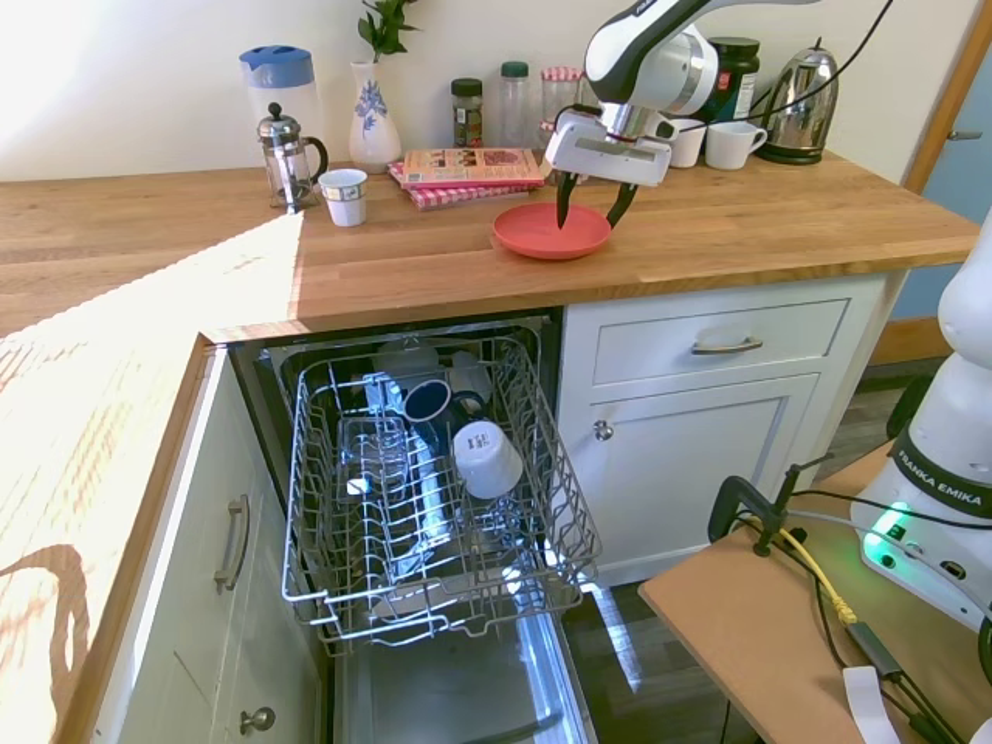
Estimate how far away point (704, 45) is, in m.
0.785
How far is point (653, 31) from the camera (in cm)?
70.0
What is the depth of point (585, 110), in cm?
91.0
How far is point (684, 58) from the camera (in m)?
0.770
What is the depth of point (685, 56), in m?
0.770
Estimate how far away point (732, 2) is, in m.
0.650
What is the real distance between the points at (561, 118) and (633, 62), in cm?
18.5
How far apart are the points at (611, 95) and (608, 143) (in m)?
0.164
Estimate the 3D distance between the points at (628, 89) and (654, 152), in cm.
21.4
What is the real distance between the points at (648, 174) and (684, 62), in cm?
22.4
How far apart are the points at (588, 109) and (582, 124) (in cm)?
2.5
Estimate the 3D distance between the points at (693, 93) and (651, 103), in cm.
5.4
